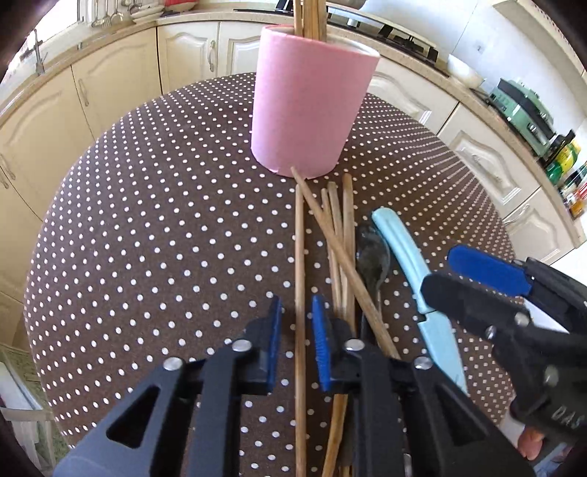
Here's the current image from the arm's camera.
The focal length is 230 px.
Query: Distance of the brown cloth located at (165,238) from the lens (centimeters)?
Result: 13.0 centimeters
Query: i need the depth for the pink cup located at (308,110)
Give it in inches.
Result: 4.9 inches
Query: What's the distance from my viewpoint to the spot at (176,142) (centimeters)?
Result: 17.2 centimeters
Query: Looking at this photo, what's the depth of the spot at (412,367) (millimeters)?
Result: 64 millimeters
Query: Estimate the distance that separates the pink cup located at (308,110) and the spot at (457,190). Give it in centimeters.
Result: 22.5 centimeters
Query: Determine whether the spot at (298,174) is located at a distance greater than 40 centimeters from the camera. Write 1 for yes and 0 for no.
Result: 0
